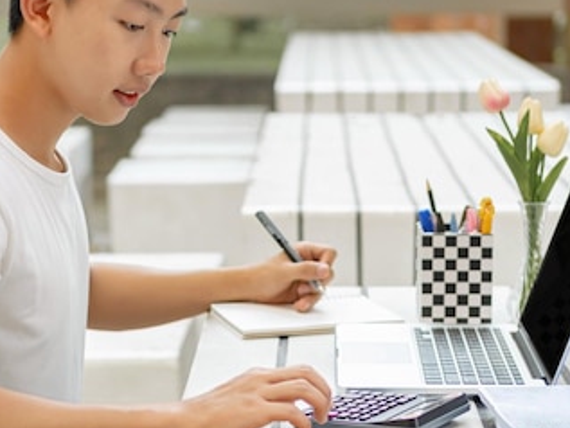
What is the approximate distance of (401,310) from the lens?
8.03 feet

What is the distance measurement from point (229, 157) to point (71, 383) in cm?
435

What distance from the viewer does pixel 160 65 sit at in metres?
1.85

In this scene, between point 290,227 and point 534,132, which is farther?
point 290,227

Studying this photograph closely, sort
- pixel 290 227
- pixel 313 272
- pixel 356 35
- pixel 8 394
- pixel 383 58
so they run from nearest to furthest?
pixel 8 394, pixel 313 272, pixel 290 227, pixel 383 58, pixel 356 35

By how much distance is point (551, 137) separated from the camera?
89.4 inches

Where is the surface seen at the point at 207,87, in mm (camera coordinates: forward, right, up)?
(12564, -598, 981)

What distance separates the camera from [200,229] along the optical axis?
5427mm

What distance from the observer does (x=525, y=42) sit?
44.1 ft

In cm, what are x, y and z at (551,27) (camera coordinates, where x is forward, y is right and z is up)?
(1339, 219, 153)

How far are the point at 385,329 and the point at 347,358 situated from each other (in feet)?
0.62

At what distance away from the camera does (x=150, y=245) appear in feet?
18.1

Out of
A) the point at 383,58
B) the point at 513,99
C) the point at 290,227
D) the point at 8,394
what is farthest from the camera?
the point at 383,58

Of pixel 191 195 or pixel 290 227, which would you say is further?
pixel 191 195

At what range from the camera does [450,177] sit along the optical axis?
3.67 meters

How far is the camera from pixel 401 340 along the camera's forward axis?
221cm

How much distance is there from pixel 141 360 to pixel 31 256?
1.70 metres

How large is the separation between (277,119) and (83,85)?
3061 millimetres

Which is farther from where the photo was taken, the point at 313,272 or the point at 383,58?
the point at 383,58

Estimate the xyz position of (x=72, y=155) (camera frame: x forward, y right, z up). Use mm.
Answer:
(6501, -851, 234)

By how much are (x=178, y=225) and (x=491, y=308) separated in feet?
10.4

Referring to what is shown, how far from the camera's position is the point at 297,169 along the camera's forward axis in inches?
148

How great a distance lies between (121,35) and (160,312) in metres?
0.60
